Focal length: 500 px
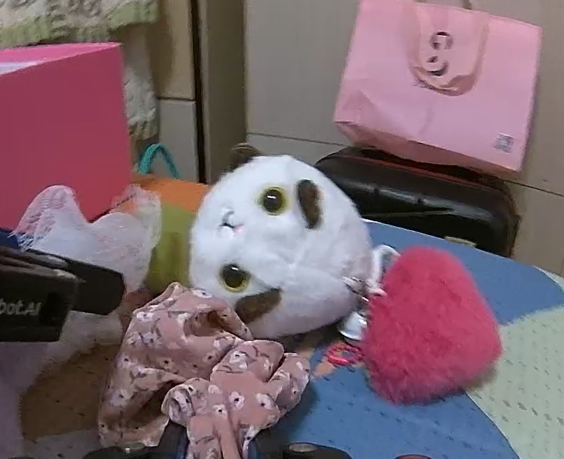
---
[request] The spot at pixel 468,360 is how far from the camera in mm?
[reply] It's about 179 millimetres away.
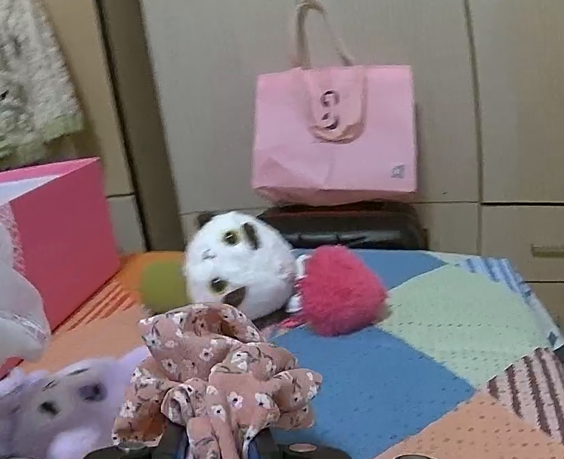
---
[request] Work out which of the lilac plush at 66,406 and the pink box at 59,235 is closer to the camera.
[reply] The lilac plush is the nearer one.
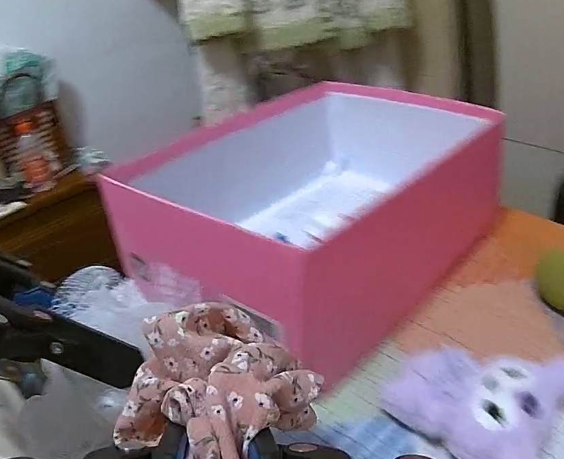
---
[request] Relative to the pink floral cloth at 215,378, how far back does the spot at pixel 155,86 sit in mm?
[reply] 1485 millimetres, approximately.
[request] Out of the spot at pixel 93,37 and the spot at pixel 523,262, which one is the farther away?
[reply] The spot at pixel 93,37 is farther.
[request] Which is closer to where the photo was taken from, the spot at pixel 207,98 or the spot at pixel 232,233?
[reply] The spot at pixel 232,233, I think.
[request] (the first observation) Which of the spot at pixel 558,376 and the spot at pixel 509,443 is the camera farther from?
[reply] The farther one is the spot at pixel 558,376.
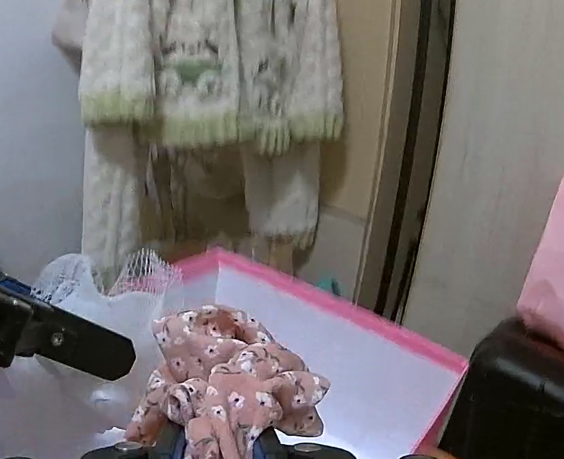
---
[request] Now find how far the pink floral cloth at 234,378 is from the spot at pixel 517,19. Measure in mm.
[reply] It's about 935 millimetres.
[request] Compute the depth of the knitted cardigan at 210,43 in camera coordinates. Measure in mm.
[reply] It's about 886 millimetres away.
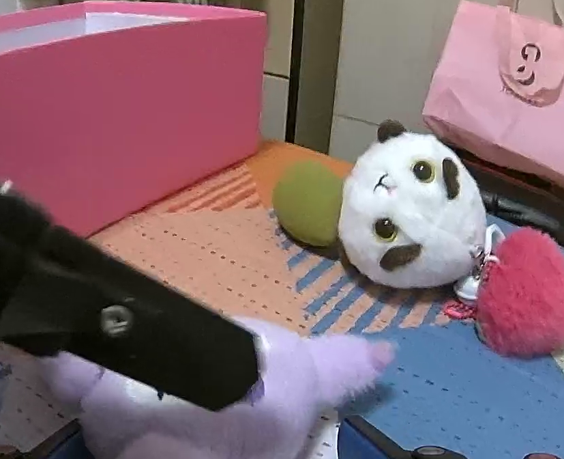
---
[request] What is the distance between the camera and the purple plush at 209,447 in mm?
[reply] 117 millimetres.
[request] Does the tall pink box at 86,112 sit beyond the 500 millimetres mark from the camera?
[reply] no
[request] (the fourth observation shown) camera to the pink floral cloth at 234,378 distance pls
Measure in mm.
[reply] About 124 millimetres.
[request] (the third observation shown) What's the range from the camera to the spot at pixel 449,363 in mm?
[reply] Somewhere near 264 millimetres.
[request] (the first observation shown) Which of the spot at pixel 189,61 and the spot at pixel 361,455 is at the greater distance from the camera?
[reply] It's the spot at pixel 189,61.
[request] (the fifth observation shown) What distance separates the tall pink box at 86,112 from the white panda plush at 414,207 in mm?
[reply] They're about 163 millimetres apart.
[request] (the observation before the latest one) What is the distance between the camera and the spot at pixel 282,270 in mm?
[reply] It's roughly 1215 millimetres from the lens.
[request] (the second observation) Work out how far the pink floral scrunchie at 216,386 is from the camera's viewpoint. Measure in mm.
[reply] Around 122 millimetres.
